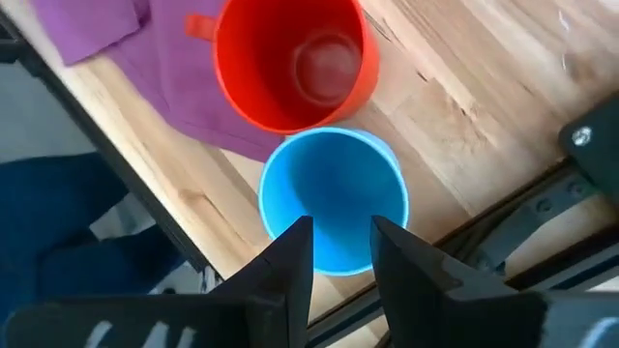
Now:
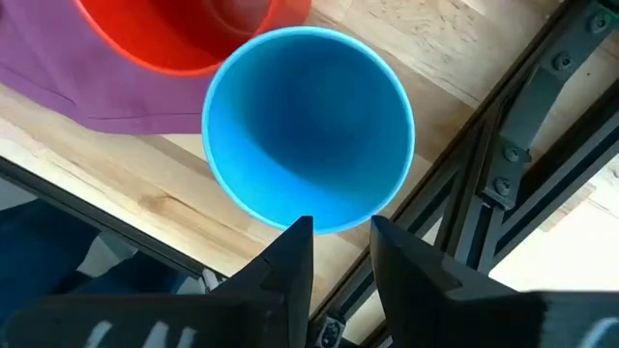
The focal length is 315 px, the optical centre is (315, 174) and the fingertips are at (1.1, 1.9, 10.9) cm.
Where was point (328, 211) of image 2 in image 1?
[327, 255]
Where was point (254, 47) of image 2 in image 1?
[319, 133]
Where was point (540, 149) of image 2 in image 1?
[516, 268]
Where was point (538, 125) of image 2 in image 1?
[511, 249]
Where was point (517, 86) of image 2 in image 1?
[505, 213]
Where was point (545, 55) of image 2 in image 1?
[532, 198]
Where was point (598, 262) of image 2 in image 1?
out of view
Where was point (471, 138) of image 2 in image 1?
[459, 240]
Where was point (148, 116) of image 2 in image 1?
[216, 131]
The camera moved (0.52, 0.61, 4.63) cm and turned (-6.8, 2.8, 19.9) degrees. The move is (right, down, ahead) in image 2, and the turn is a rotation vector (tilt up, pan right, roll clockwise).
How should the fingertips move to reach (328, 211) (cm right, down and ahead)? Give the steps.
Match in image 1: (327, 255)
Lens distortion: small
Without the rotation = (327, 255) rotated by (6.8, -2.8, -19.9) degrees = (332, 211)
Shift in x = 332 - 328 = 4 px, too small to triangulate
Depth by eye ≈ 12.6 cm
Right of the camera = (x - centre x) * depth / focal length = (328 - 315) * 12.6 / 315 = 0.5 cm
Down from the camera = (y - centre y) * depth / focal length = (211 - 174) * 12.6 / 315 = 1.5 cm
Offset = (right, down, depth) - fingertips = (0.5, 1.5, 12.6) - (1.1, 1.9, 10.9) = (-0.6, -0.4, 1.7) cm
Is that point where the fingertips would close? no
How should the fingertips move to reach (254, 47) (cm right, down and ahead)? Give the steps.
Match in image 1: (319, 133)
Lens distortion: small
Without the rotation = (319, 133) rotated by (6.8, -2.8, -19.9) degrees = (283, 99)
Shift in y = 99 - 47 = 52 px
Pixels from centre = 99 - 174 = -75 px
Depth = (focal length * move down - pixels from centre * move ahead) / shift = (315 * 0.61 - (-75) * 4.63) / 52 = (192.15 - (-347.25)) / 52 = 539.4 / 52 = 10.4 cm
Right of the camera = (x - centre x) * depth / focal length = (254 - 315) * 10.4 / 315 = -2.0 cm
Down from the camera = (y - centre y) * depth / focal length = (47 - 174) * 10.4 / 315 = -4.2 cm
Offset = (right, down, depth) - fingertips = (-2.0, -4.2, 10.4) - (1.1, 1.9, 10.9) = (-3.1, -6.1, -0.5) cm
Is that point where the fingertips would close? no
